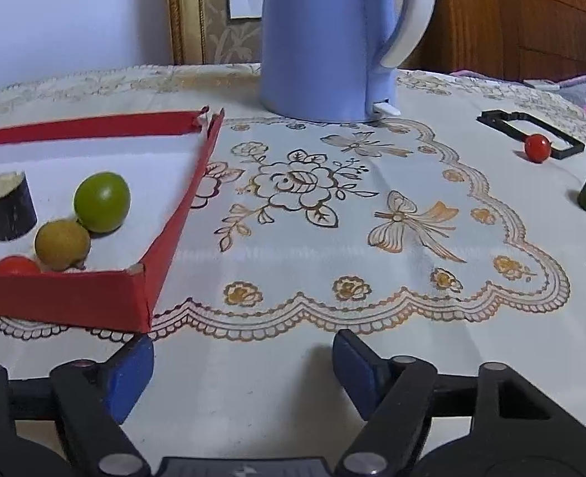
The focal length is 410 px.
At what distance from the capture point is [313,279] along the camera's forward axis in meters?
0.206

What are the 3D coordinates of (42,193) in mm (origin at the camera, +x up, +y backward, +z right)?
(34, -266, -184)

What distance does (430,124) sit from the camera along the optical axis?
1.348ft

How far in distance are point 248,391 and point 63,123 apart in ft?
0.908

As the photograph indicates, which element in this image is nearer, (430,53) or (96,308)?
(96,308)

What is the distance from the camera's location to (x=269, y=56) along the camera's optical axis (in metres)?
0.399

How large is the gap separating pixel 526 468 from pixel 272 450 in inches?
3.84

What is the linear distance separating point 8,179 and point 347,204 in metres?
0.219

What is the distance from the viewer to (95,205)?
21.2 cm

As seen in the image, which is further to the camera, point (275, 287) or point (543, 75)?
point (543, 75)

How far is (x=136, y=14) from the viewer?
2.705 feet

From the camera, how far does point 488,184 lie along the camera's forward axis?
0.982ft

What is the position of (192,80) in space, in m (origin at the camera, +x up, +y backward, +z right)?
(0.215, -0.525, -0.132)

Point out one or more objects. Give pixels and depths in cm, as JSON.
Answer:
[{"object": "bed headboard", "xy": [555, 21], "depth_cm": 95.5}, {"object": "blue kettle", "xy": [332, 4], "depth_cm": 33.6}, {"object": "red tray", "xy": [37, 300], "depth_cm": 15.7}, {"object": "tomato", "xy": [537, 148], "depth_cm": 34.1}]

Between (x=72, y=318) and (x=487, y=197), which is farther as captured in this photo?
(x=487, y=197)

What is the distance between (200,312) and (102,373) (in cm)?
9.1

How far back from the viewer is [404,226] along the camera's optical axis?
0.248 metres

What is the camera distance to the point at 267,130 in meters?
0.371
